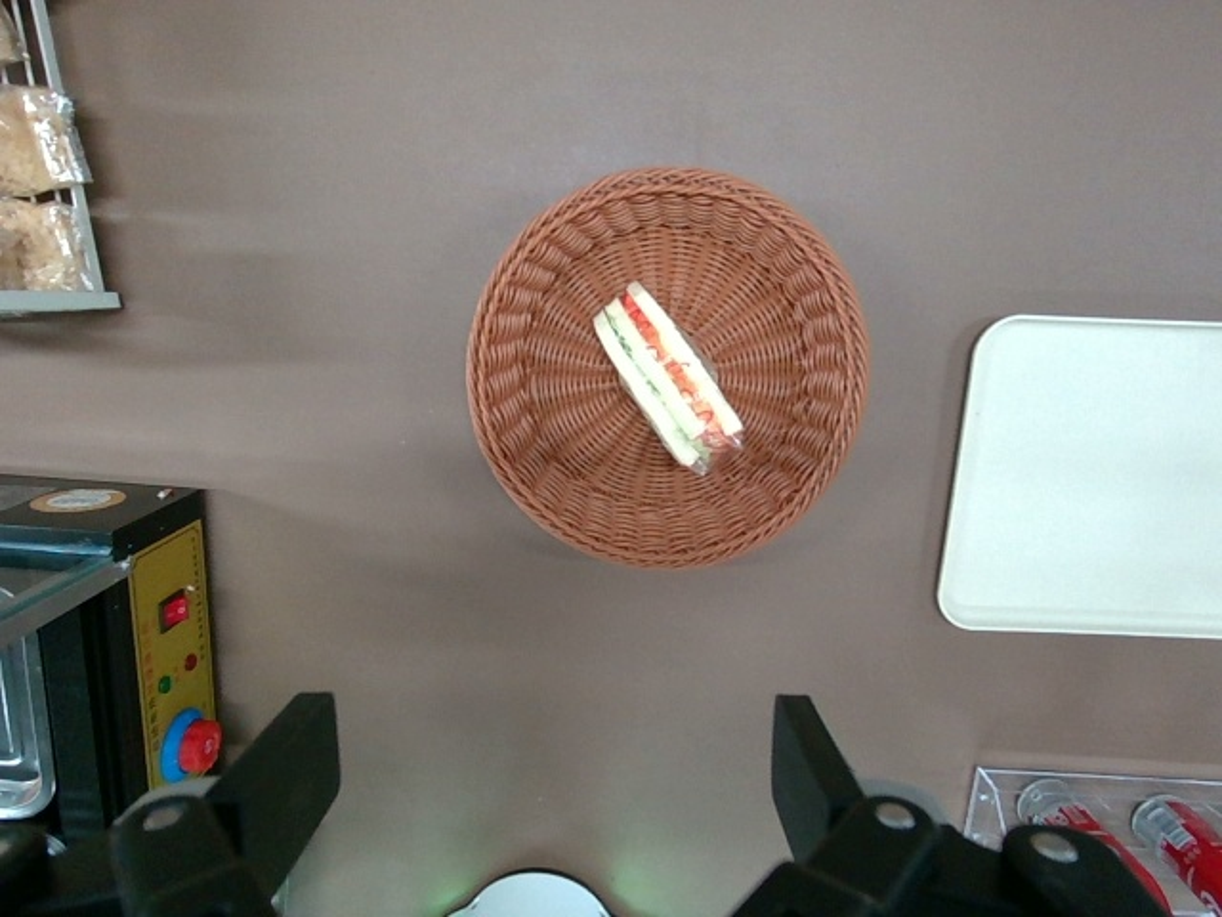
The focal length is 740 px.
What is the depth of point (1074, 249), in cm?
56.6
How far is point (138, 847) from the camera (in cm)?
9.8
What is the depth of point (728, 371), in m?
0.58
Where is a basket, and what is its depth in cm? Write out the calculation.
Position in the image: (732, 262)
Opposite edges: (468, 367), (865, 367)
Apparent size = 865 - 468 = 397 px
Physical size: about 28.9 cm
Depth = focal length * physical size / apparent size = 740 * 28.9 / 397 = 53.9 cm
